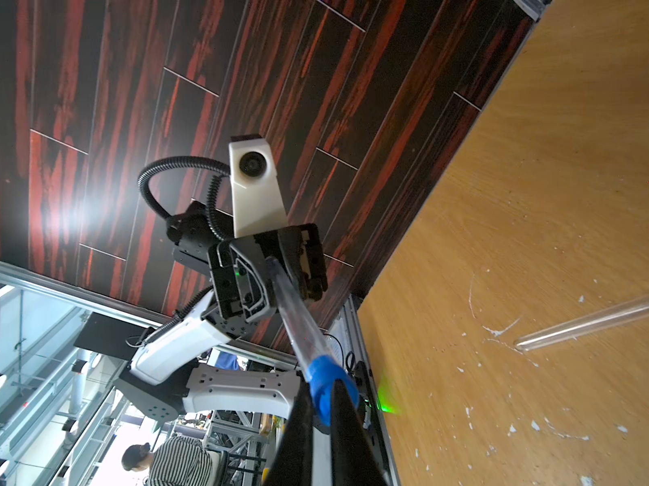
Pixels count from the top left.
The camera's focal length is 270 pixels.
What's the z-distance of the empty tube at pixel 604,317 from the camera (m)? 0.268
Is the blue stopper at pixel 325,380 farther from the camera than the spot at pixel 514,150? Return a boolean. false
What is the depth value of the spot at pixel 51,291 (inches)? 30.1
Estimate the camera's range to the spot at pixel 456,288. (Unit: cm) 45.5
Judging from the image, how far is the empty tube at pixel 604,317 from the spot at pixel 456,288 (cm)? 19.3
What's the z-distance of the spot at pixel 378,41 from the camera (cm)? 56.0
